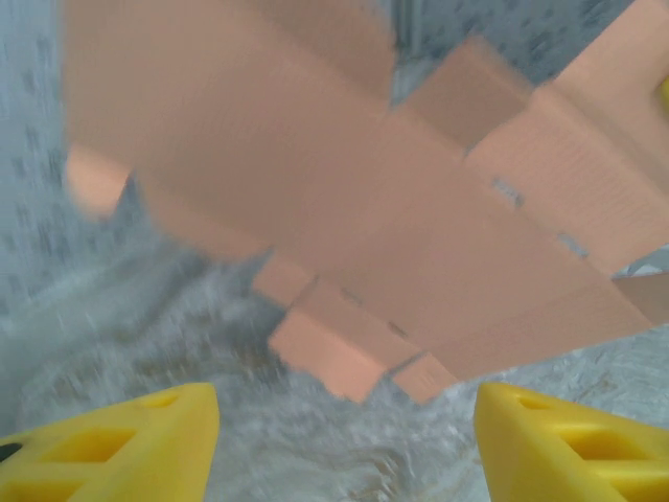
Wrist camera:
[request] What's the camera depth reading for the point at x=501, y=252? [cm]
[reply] 21.7 cm
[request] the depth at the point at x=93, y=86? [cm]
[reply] 21.0 cm
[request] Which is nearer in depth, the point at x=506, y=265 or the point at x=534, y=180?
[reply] the point at x=534, y=180
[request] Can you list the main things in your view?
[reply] Unfolded cardboard box, yellow gripper fingers, marbled surface, speckled surface
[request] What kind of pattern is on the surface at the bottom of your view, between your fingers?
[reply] Marble-like streaks and swirls
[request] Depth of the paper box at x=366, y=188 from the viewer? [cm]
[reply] 21.8 cm
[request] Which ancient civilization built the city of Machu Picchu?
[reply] Machu Picchu was built by the Inca.
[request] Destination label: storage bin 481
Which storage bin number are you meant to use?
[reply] The label says storage bin 481.
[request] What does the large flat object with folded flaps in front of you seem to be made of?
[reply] Cardboard
